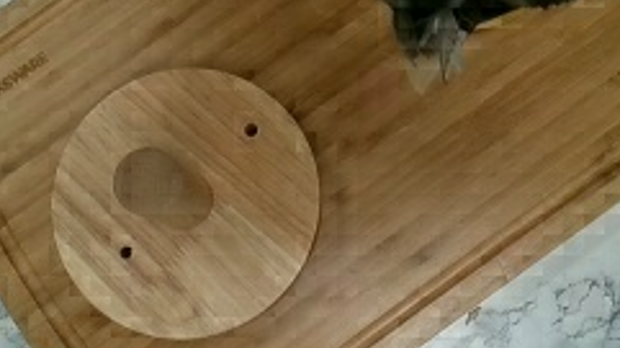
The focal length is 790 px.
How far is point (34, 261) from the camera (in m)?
0.441
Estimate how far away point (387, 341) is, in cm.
42.0
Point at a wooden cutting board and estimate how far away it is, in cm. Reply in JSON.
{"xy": [536, 161], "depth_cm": 42.1}
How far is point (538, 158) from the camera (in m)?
0.422
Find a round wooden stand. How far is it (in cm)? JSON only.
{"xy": [183, 204], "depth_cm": 36.0}
